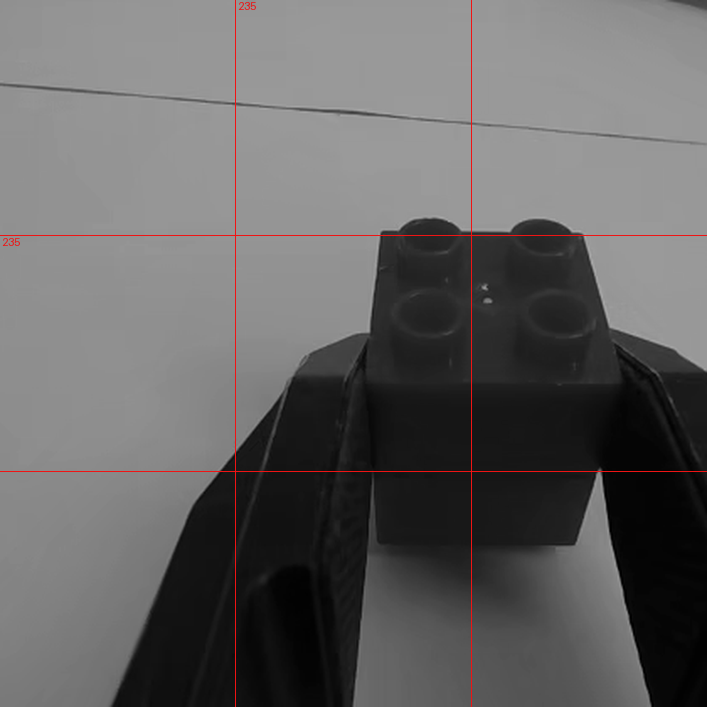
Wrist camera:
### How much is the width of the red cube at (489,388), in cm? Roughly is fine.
about 3 centimetres

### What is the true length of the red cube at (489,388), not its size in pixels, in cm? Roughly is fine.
about 5 centimetres

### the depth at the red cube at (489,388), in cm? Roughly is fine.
about 8 centimetres

